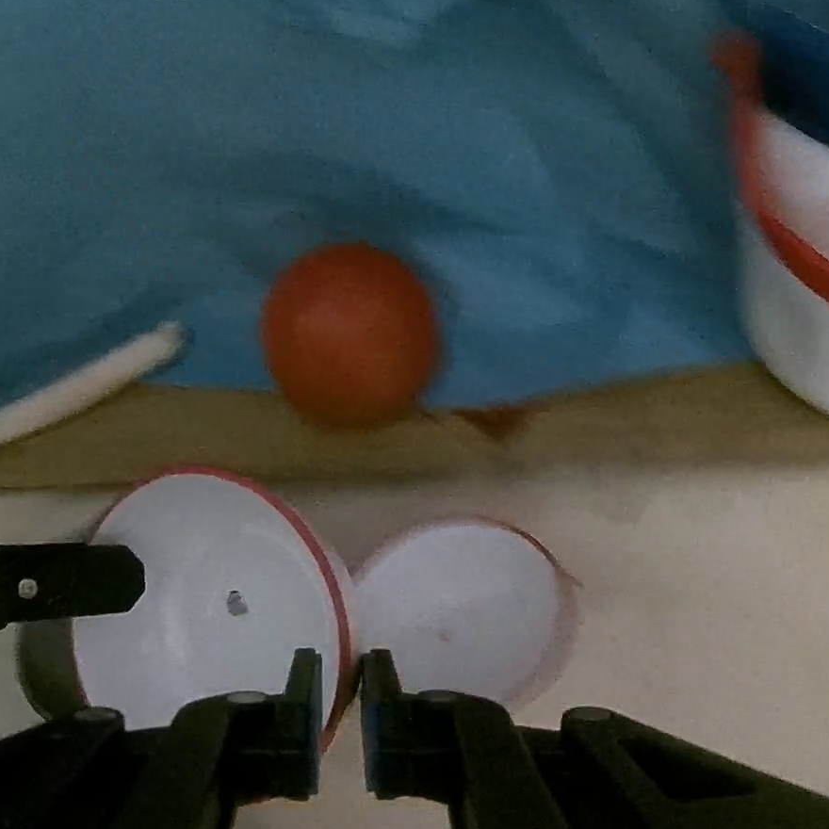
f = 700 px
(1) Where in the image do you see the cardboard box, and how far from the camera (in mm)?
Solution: No cardboard box visible
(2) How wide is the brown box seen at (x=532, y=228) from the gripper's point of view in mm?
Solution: Not in this picture
(3) For this image, determine the depth of the orange ball seen at (x=349, y=334). I need it in mm.
Solution: 245 mm
(4) Give the pixel coordinates of a cream tabletop.
Solution: (x=754, y=598)
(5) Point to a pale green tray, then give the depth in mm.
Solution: Pale green tray not visible
